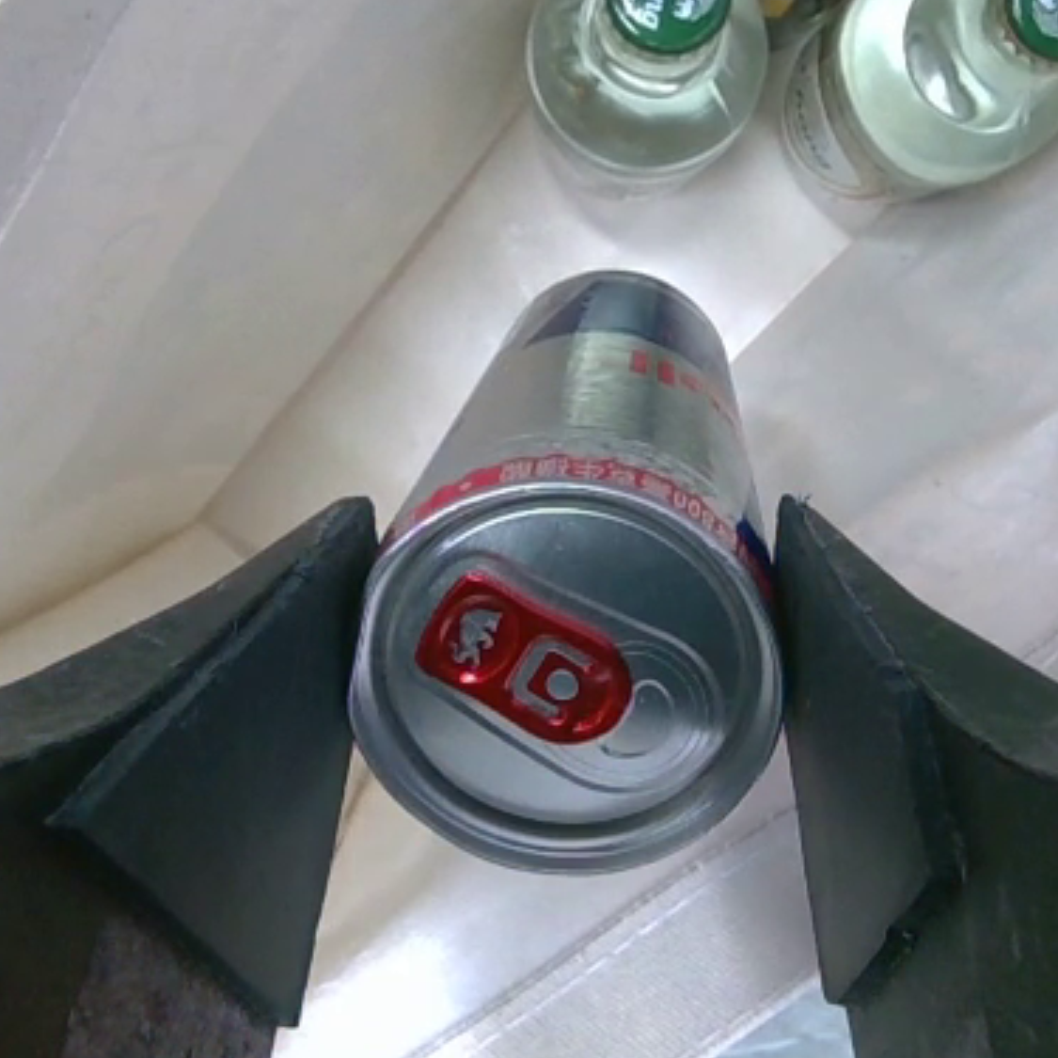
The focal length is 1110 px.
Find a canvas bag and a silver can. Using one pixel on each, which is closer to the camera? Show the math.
Canvas bag: at (139, 198), depth ≈ 20.7 cm
Silver can: at (585, 438), depth ≈ 13.0 cm
Depths: 13.0 < 20.7
Closer: silver can
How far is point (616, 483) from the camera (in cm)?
12.1
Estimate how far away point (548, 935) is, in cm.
18.9
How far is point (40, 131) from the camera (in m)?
0.166
